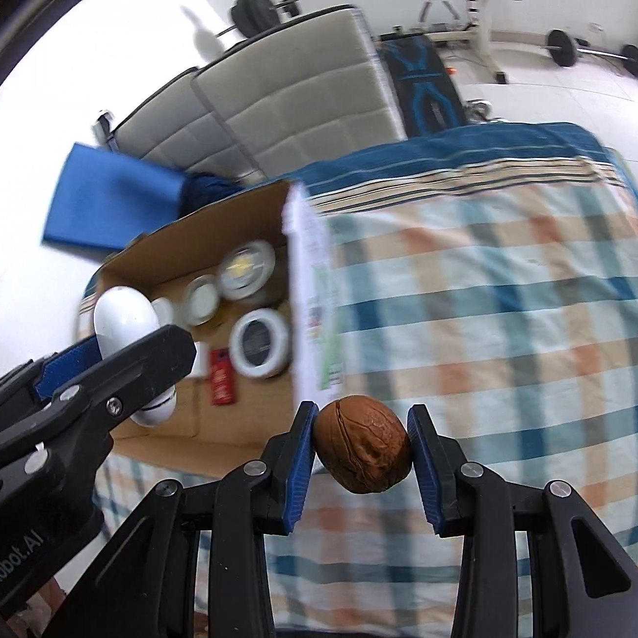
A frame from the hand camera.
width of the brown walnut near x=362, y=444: 3.2 centimetres
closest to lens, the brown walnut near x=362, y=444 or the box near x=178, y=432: The brown walnut
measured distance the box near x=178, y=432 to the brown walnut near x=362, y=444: 37.4 centimetres
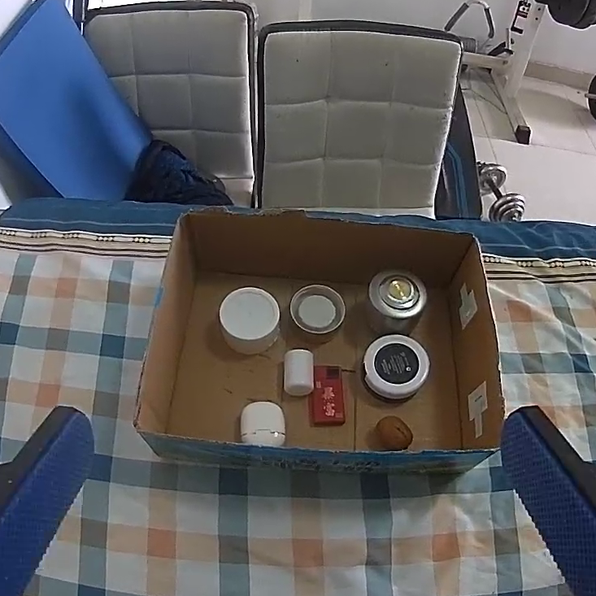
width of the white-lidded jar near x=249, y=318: 6.8 centimetres
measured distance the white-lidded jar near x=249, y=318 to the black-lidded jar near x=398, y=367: 17.1 centimetres
